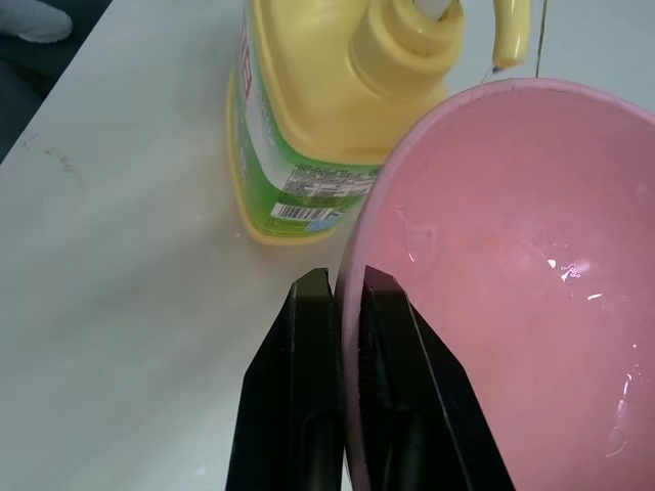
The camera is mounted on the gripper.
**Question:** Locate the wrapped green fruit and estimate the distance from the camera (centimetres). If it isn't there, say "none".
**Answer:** none

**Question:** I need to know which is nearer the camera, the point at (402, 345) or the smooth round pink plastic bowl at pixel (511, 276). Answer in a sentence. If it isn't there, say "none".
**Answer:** Of the point at (402, 345) and the smooth round pink plastic bowl at pixel (511, 276), the one in front from the camera's view is the point at (402, 345).

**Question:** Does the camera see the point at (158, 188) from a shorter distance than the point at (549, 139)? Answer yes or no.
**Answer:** no

